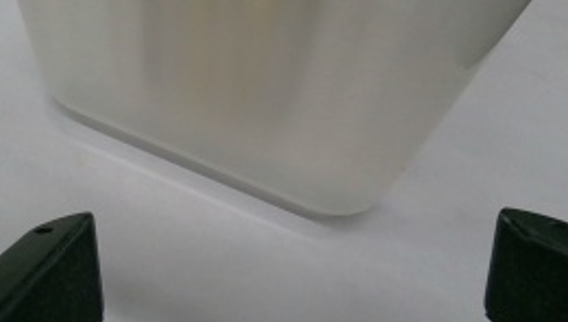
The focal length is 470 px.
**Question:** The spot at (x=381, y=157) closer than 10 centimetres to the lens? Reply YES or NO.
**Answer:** NO

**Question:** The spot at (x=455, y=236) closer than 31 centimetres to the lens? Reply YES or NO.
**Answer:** YES

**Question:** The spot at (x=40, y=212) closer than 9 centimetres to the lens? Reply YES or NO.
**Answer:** NO

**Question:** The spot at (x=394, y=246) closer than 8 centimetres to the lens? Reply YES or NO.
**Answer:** NO

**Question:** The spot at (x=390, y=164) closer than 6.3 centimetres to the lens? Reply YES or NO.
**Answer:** NO

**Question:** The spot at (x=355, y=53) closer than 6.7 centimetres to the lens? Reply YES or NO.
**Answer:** NO

